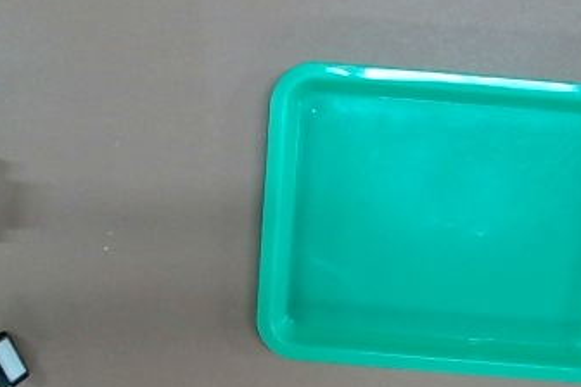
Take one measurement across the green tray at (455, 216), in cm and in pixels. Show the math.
Actual span ≈ 26.0 cm
Edge pixels: (444, 370), (469, 77)
Span in pixels = √((469 − 444)² + (370 − 77)²) = 294 px
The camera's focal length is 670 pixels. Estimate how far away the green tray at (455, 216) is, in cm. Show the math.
Depth = focal length × actual span ÷ span in pixels = 670 × 26.0 ÷ 294 = 59.3 cm
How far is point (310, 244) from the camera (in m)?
0.618
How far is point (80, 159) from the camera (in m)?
0.610
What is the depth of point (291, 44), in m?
0.586
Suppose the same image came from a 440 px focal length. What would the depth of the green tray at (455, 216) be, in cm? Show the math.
Depth = focal length × actual span ÷ span in pixels = 440 × 26.0 ÷ 294 = 38.9 cm
